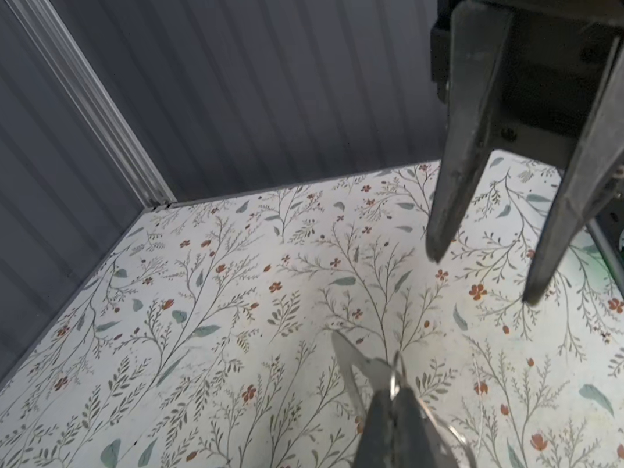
Need to know the nearer one: the point at (292, 250) or the point at (468, 277).
the point at (468, 277)

Quick one: depth of the point at (70, 136), in cm?
about 72.0 cm

What's the camera depth reading for the point at (61, 109), in cm?
about 70.9 cm

What's the z-distance of the point at (32, 200) from the camera, in cm?
about 66.1 cm

Say the depth of the point at (67, 195). Answer in cm.
about 70.9 cm

